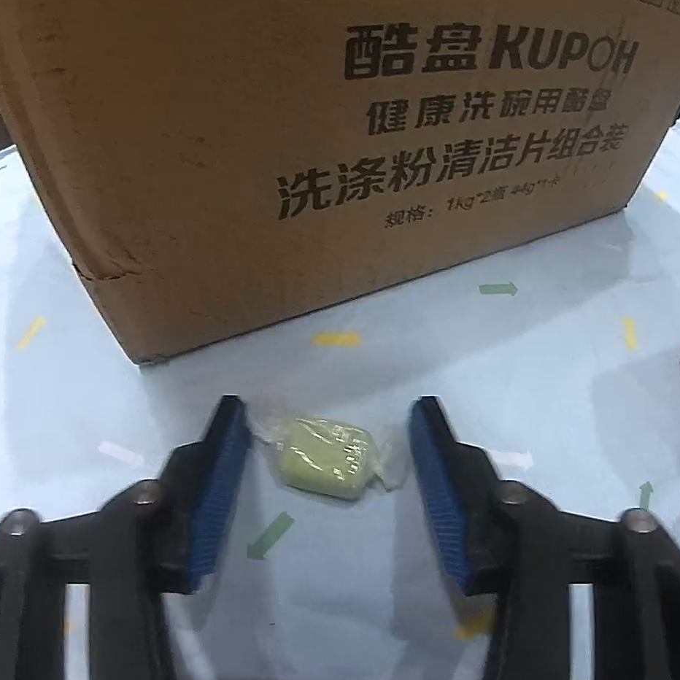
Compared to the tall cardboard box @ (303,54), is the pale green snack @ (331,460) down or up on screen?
Down.
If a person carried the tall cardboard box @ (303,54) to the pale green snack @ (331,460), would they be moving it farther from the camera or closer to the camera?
Farther.
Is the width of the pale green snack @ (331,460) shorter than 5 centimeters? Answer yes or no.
Yes.
